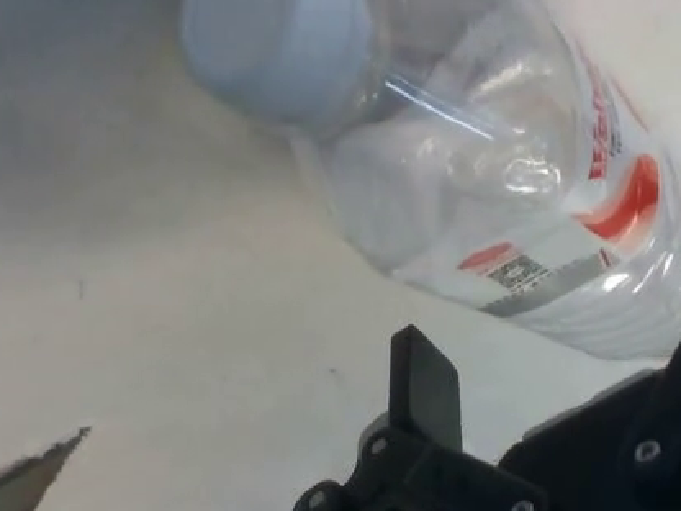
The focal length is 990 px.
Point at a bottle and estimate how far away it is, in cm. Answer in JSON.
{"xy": [482, 161], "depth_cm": 20.7}
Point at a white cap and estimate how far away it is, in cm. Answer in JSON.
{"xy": [285, 54], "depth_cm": 17.1}
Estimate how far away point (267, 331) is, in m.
0.358
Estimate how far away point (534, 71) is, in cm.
22.1
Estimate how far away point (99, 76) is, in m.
0.209
